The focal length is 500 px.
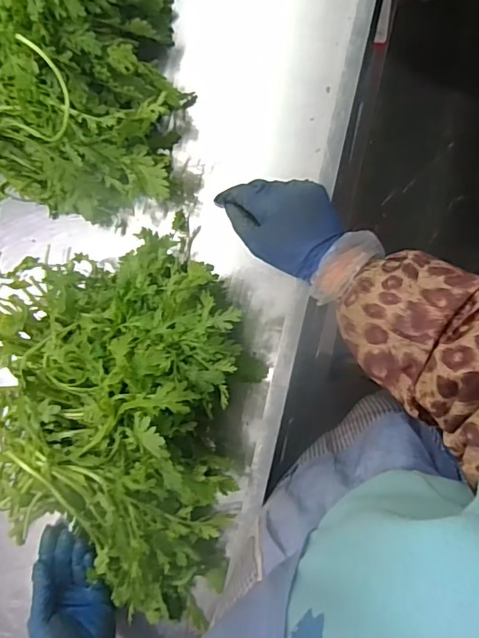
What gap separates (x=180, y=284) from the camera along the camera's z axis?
453mm

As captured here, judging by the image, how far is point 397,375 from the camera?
373mm

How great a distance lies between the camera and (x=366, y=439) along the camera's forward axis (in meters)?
0.44

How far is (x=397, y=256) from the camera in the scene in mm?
393

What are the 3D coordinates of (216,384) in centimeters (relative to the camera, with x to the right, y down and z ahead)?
(-2.0, 5.9, 45.6)

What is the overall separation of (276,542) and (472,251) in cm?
103.6

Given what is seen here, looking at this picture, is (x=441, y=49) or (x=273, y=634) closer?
(x=273, y=634)

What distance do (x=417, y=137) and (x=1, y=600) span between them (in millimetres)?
1261

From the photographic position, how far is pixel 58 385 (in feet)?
1.64

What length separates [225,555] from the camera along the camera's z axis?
1.621 feet

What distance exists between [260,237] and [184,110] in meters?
0.19

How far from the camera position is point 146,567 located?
44.8cm

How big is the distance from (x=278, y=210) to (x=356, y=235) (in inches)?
2.82

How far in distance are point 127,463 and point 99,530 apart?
0.227ft

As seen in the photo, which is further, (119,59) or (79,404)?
(79,404)

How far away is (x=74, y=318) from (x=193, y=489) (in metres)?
0.20

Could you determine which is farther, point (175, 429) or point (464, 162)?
point (464, 162)

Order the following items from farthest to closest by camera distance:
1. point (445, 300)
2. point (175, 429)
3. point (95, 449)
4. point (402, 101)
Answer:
point (402, 101) → point (95, 449) → point (175, 429) → point (445, 300)

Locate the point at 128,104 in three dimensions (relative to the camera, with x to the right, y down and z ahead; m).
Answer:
(-0.107, -0.210, 0.482)

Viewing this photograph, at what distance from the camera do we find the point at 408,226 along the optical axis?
125.0cm

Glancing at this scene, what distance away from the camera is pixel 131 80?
0.46 m

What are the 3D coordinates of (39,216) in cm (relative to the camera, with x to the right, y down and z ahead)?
(-21.9, -11.3, 55.4)

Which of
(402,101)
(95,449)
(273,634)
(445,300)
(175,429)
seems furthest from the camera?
(402,101)
